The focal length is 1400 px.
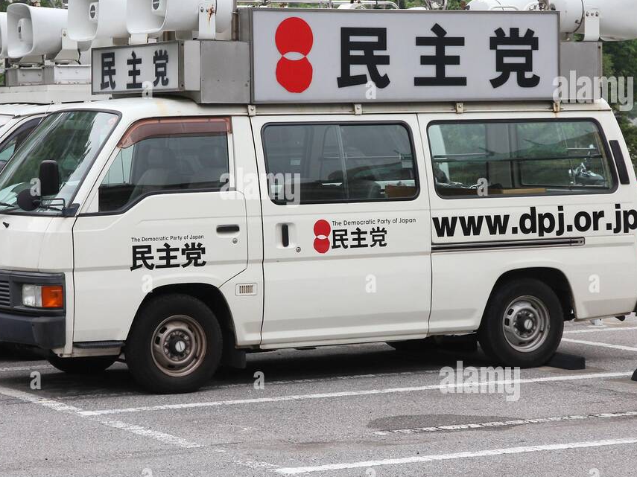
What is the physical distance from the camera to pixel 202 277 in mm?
9799

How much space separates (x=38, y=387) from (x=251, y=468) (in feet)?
10.3

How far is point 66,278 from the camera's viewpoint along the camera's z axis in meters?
9.35

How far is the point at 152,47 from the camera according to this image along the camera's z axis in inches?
406

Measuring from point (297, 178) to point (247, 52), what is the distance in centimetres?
99

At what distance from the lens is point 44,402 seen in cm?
961

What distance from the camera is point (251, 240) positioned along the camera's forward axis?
32.7 feet

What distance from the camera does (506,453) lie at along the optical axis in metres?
8.03

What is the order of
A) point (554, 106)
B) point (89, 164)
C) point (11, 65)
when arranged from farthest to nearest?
1. point (11, 65)
2. point (554, 106)
3. point (89, 164)

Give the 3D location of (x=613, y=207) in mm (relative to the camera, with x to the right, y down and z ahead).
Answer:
(2362, -251, 11356)

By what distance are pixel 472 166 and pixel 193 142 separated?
2306mm

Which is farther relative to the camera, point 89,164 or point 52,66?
point 52,66

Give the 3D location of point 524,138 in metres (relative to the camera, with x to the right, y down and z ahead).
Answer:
(1.62, -0.79, 11.12)

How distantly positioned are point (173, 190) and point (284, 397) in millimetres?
1665

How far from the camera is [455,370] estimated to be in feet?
36.7

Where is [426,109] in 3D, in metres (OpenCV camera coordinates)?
(0.83, -1.00, 10.84)

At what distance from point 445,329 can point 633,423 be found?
2.05 m

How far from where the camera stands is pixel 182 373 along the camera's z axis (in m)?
9.88

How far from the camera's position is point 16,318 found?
951 cm

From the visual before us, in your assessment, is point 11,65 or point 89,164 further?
point 11,65

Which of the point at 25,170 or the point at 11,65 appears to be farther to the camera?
the point at 11,65

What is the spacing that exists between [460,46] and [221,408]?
3497 mm

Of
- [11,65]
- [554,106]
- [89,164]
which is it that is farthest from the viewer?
[11,65]
